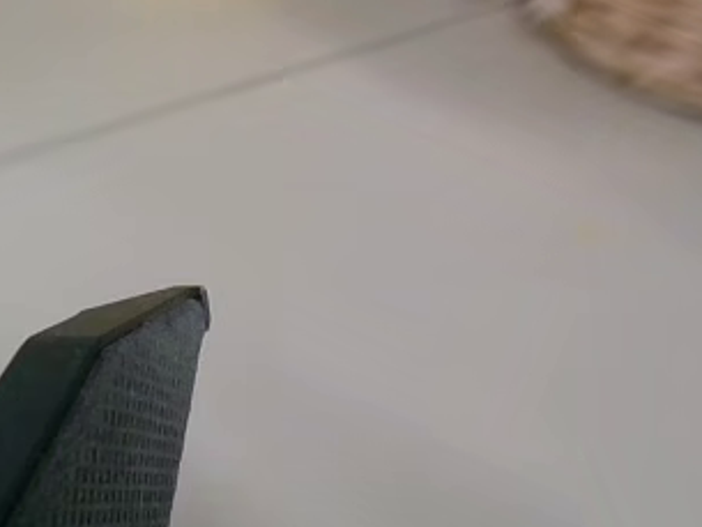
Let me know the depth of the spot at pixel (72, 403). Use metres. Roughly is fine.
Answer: I'd estimate 0.07 m.
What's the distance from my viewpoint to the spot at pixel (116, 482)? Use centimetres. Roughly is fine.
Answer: Close to 8 cm.
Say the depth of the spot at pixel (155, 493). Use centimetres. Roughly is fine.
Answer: I'd estimate 9 cm.
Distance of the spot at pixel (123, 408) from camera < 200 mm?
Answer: Yep
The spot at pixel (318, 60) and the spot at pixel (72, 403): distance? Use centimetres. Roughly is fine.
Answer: Looks like 32 cm.
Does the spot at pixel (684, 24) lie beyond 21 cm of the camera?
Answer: Yep
